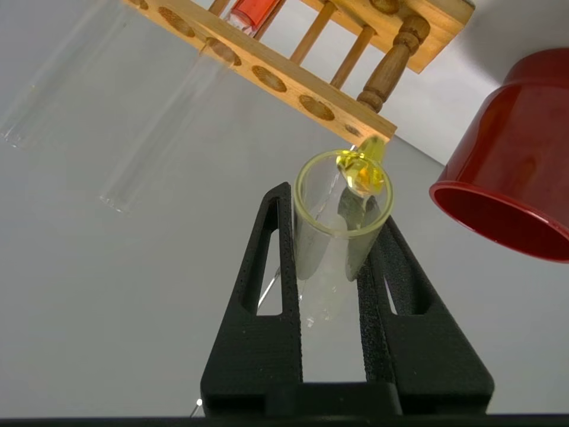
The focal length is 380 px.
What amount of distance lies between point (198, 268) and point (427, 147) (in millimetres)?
276

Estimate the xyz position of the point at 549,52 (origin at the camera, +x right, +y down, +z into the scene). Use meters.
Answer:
(0.139, -0.084, 0.196)

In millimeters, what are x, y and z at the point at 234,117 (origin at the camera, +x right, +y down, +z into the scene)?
(-54, -103, 411)

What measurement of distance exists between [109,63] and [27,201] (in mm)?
171

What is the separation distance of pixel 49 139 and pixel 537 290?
56.5 centimetres

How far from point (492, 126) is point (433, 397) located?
0.17 meters

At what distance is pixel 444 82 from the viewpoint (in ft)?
0.91

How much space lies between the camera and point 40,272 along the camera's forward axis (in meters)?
0.41

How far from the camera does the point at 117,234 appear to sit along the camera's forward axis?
411mm

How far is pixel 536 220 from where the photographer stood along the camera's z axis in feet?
0.74

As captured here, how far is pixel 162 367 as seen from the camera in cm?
41.2

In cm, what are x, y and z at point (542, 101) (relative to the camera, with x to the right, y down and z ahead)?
(12.7, -5.5, 18.5)

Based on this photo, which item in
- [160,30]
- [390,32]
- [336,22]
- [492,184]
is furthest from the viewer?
[160,30]

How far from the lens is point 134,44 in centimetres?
40.7

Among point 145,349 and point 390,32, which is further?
point 145,349

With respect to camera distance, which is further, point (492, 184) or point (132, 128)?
point (132, 128)

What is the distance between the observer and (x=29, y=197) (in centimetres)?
41.0

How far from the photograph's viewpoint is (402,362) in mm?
71

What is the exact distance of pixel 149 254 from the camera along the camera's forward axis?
0.41 m

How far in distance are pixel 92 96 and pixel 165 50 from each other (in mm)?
92

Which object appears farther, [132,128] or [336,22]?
[132,128]

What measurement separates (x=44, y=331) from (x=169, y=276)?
14.8cm

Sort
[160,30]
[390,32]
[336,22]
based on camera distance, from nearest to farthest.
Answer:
[390,32] < [336,22] < [160,30]
